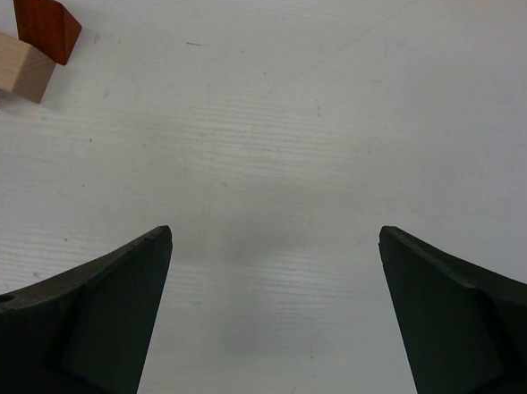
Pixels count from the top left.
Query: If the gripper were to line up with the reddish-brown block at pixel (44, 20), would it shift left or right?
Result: left
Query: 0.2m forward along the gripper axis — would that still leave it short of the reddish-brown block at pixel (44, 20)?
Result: nope
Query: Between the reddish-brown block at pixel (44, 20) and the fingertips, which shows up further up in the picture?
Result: the reddish-brown block at pixel (44, 20)
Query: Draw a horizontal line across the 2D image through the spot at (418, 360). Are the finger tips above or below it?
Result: above
